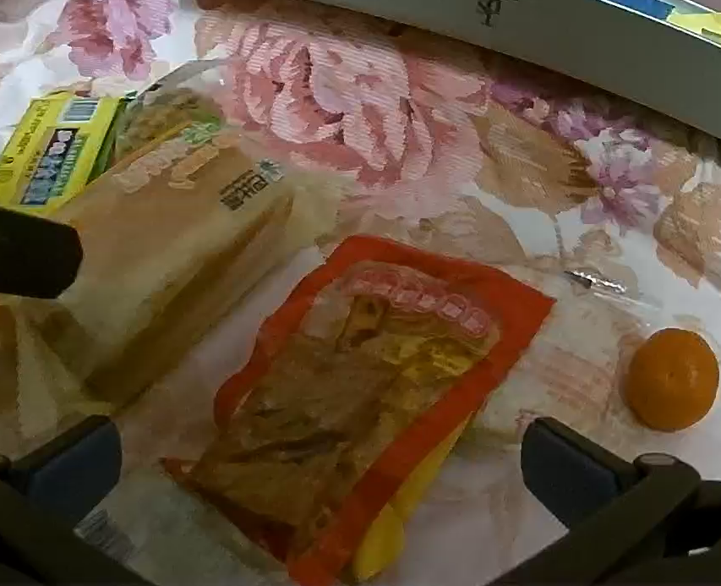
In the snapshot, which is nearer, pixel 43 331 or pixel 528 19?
pixel 43 331

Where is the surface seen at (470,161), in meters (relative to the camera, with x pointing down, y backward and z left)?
(-0.060, -0.280, -0.051)

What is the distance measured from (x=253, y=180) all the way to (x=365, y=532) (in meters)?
0.12

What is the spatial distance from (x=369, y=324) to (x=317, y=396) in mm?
35

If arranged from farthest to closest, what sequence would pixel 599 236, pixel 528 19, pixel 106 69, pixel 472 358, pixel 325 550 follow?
pixel 106 69, pixel 599 236, pixel 528 19, pixel 472 358, pixel 325 550

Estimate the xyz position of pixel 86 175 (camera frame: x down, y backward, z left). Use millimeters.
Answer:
(-47, -234, 111)

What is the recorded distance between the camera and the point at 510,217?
0.27 meters

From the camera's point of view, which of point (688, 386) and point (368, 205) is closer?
point (688, 386)

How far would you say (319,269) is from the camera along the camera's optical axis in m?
0.22

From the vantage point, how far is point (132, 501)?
151mm

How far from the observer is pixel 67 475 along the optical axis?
96mm

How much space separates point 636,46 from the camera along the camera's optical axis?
21.2 centimetres

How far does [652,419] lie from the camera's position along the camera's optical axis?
203 mm

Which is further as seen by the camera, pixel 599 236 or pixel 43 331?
pixel 599 236

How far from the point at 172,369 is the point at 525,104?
183mm

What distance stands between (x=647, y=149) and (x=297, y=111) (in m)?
0.17

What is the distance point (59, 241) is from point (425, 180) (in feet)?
0.60

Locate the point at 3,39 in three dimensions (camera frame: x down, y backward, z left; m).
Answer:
(-0.175, -0.357, 0.245)

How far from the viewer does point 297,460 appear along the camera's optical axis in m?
0.15

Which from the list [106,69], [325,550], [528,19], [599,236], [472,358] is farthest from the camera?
[106,69]

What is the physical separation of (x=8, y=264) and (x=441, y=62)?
215 mm

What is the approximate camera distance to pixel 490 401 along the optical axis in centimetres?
18.8

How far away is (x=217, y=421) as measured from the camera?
7.06 inches
